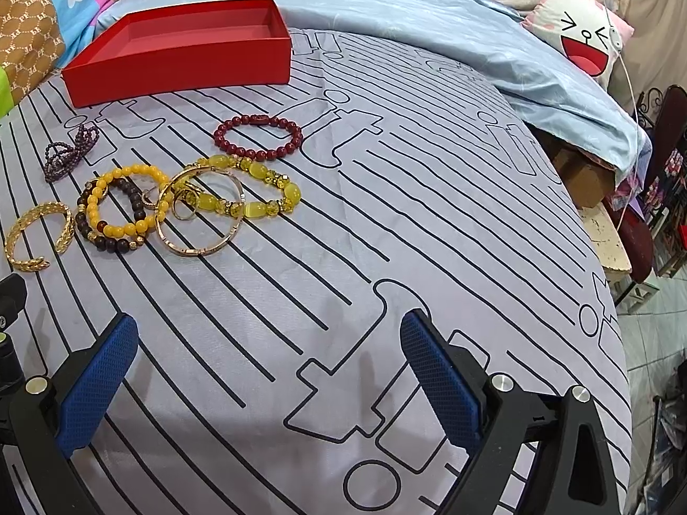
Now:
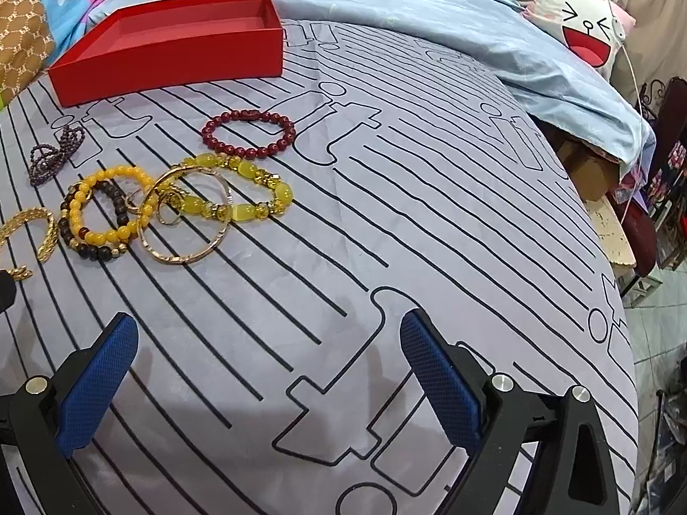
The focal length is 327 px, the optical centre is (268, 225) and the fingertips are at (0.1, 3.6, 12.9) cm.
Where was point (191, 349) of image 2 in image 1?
[207, 334]
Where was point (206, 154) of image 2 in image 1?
[219, 156]
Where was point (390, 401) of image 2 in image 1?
[392, 382]
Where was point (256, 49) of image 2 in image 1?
[264, 57]
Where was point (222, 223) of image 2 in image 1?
[235, 220]
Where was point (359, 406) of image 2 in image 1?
[363, 387]
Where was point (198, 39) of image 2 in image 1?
[207, 46]
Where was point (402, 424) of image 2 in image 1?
[404, 404]
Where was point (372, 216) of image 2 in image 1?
[375, 215]
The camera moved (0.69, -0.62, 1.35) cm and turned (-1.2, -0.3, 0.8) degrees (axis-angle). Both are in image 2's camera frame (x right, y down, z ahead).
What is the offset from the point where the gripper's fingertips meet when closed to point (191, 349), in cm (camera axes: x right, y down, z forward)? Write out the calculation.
Same point in image 1: (207, 334)
Lens distortion: too large to triangulate
Depth by eye ≈ 14.0 cm
Right of the camera ≈ -3.6 cm
Down from the camera ≈ 5.7 cm
Offset = (right, down, depth) − fingertips = (-3.6, 5.7, 14.0) − (0.1, 3.6, 12.9) = (-3.7, 2.1, 1.1) cm
Between the fingers? no
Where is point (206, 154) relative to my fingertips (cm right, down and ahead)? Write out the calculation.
Same point in image 1: (219, 156)
Lens distortion: small
Corrected for the turn = (219, 156) rotated by (1.2, 0.3, -0.8) degrees = (220, 150)
Parallax in x = 220 − 206 = 14 px
Pixels from centre = 220 − 268 = -48 px
Depth = (focal length × move right − pixels from centre × move ahead) / parallax = (327 × 0.69 − (-48) × 1.35) / 14 = (225.63 − (-64.8)) / 14 = 290.43 / 14 = 20.7 cm
Right of the camera ≈ -4.1 cm
Down from the camera ≈ -4.6 cm
Offset = (right, down, depth) − fingertips = (-4.1, -4.6, 20.7) − (0.1, 3.6, 12.9) = (-4.2, -8.2, 7.8) cm
Between the fingers? no
